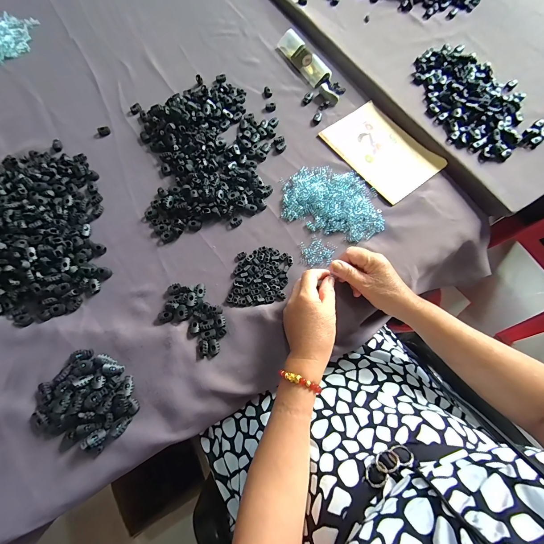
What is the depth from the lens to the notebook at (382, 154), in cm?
53.8
